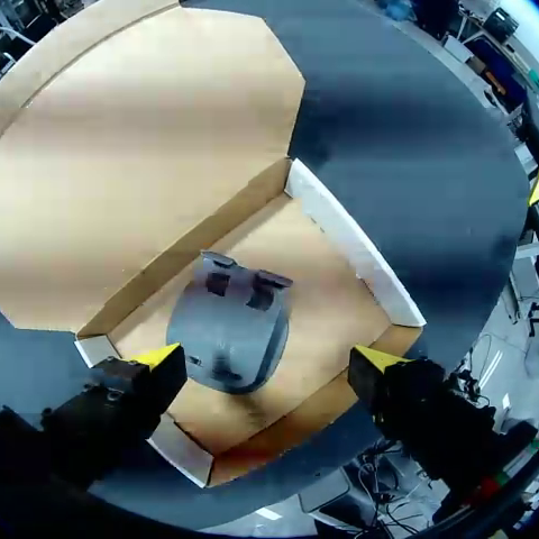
Camera-to-stand seen at (x=230, y=335) range?
(A) 24.5 centimeters
(B) 13.7 centimeters
(C) 43.7 centimeters
B
Is the width of the stand seen at (x=230, y=335) above 10 centimeters?
(A) Yes
(B) No
B
